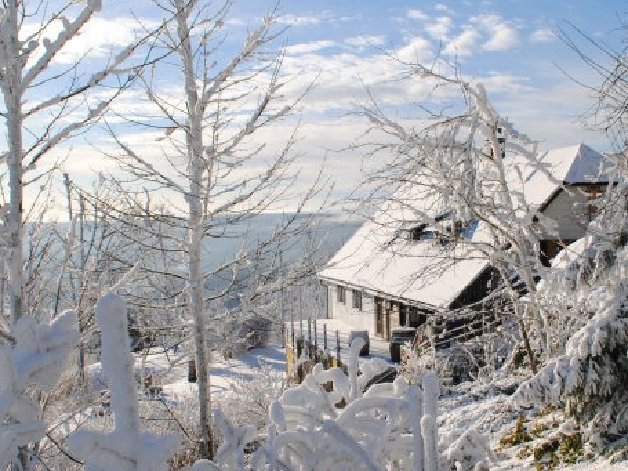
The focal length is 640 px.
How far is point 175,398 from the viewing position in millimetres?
21905

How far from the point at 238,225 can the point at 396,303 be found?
13.6m

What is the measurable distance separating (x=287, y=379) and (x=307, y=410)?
16337 mm

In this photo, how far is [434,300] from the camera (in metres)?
18.5

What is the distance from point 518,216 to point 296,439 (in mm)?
9776

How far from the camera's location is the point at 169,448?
124cm

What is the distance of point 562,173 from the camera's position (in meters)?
20.9

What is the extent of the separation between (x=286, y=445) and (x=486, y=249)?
30.9 feet

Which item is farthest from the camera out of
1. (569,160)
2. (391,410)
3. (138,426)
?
(569,160)

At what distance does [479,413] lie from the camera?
9.81 m

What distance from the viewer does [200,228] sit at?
33.3 ft

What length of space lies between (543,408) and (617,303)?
2.28m

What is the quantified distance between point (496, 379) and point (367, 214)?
418cm

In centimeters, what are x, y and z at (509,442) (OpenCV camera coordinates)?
(259, 274, 828)

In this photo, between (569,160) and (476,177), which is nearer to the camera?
(476,177)

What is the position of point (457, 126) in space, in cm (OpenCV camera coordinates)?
(249, -189, 1091)

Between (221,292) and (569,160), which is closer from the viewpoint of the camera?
(221,292)

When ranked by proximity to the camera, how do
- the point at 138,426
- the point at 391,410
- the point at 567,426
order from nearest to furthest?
the point at 138,426 → the point at 391,410 → the point at 567,426

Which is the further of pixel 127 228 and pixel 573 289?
pixel 127 228

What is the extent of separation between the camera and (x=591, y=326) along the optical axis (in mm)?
7329

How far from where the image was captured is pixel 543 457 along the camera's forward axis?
24.7ft

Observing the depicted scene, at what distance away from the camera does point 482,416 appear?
31.6ft

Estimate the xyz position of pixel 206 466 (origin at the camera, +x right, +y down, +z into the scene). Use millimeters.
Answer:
(-378, 824, 2362)
